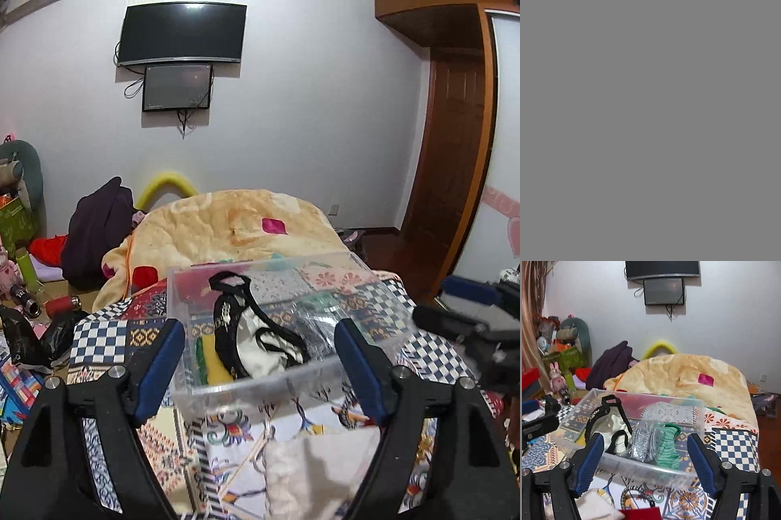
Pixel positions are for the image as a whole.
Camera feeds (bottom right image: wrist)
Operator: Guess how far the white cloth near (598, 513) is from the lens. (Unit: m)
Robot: 0.134 m.
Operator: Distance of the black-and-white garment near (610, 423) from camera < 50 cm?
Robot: Yes.
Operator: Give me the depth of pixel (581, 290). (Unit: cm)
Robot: 136.3 cm.
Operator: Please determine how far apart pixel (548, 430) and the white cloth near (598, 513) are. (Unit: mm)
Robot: 129 mm.
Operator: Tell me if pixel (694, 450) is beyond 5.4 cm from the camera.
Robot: Yes.
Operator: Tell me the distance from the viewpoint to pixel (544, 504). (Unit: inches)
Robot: 6.0 in.
